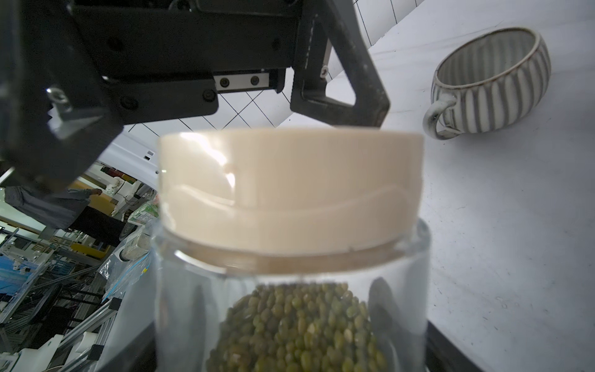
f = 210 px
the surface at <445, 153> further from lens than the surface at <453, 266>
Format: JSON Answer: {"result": true}
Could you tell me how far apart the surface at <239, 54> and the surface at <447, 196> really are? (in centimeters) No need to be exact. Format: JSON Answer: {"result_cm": 27}
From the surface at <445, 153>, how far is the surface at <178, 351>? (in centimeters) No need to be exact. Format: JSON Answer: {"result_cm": 34}
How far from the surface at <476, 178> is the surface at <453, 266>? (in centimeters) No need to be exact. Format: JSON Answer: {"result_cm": 10}
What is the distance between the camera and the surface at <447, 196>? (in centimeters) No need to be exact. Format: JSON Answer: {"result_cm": 25}
